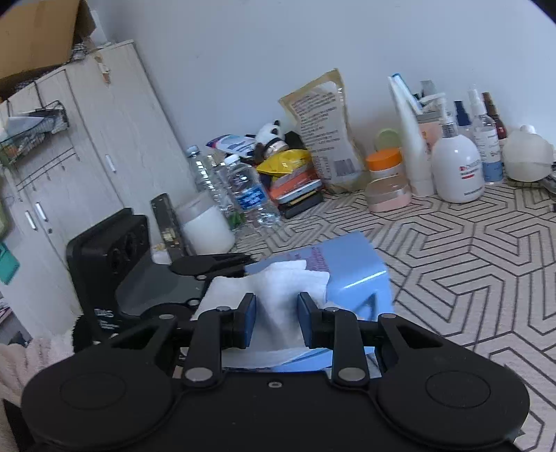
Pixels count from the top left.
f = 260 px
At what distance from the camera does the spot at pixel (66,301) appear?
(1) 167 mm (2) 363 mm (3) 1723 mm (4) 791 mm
4
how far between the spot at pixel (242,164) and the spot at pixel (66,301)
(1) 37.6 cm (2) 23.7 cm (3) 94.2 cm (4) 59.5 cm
3
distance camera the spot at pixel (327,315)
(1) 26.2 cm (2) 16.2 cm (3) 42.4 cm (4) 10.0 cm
4
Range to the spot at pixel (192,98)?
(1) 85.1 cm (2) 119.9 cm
1
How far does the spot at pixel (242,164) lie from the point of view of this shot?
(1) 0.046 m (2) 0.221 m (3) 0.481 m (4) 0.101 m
3
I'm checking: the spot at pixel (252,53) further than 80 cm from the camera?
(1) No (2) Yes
1
